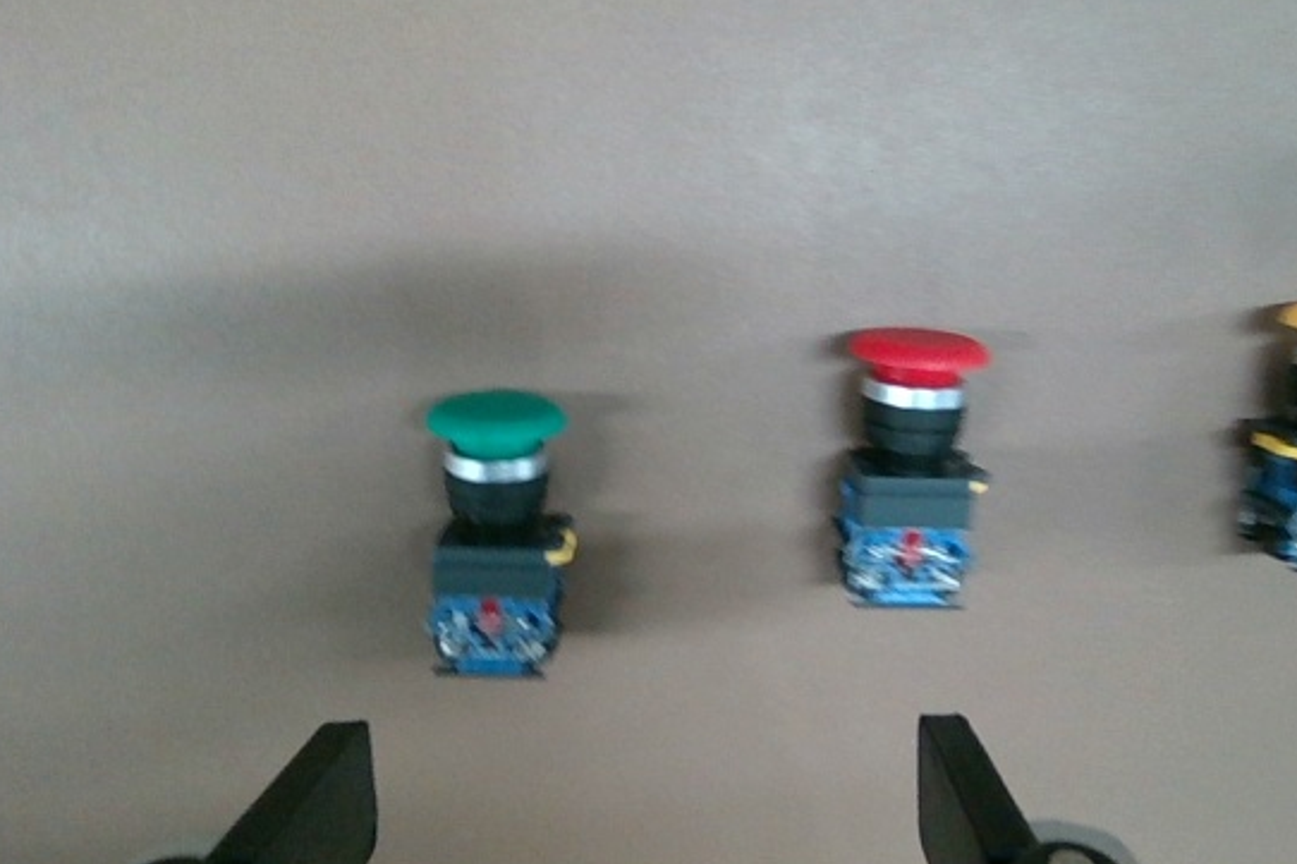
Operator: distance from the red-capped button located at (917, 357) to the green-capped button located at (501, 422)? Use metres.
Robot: ~0.112 metres
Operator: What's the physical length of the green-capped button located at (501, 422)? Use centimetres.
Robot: ~3.7 centimetres
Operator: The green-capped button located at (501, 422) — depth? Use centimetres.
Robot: ~24.9 centimetres
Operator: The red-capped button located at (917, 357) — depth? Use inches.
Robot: ~9.7 inches
